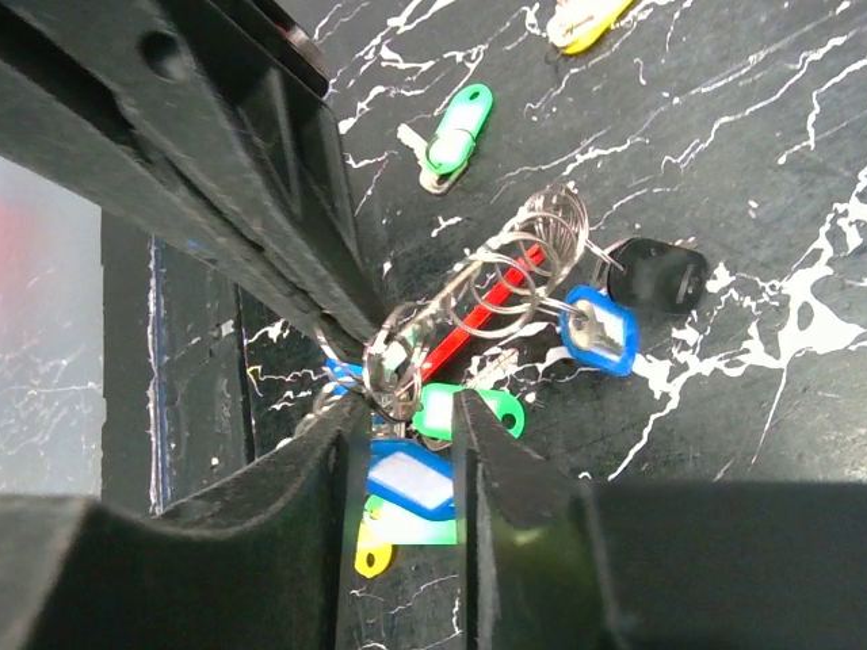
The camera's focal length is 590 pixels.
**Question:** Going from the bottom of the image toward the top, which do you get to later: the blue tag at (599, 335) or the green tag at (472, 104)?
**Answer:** the green tag

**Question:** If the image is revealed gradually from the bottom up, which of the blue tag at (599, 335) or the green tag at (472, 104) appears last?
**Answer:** the green tag

